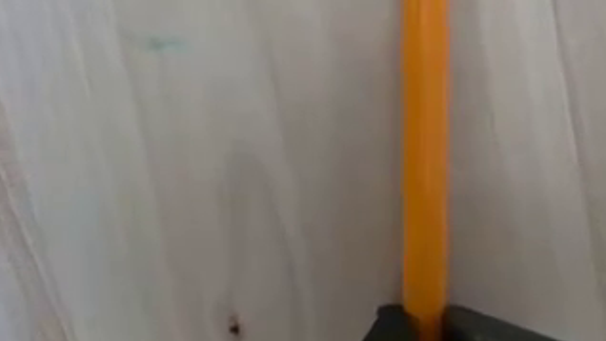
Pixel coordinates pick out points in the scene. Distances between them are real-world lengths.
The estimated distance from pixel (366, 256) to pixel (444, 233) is 1.4cm.
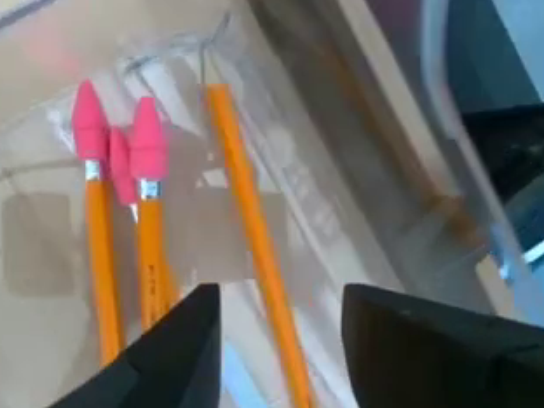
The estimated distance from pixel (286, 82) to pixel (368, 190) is 4.9cm.
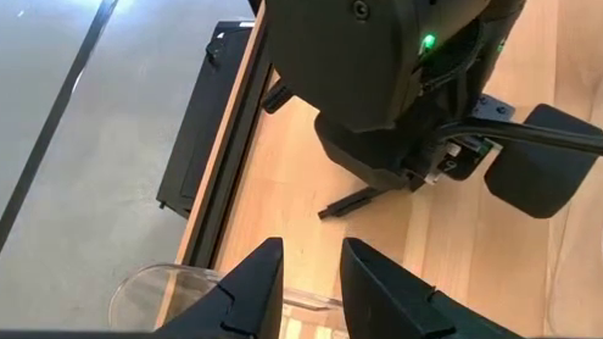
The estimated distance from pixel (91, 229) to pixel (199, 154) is 78.3cm.
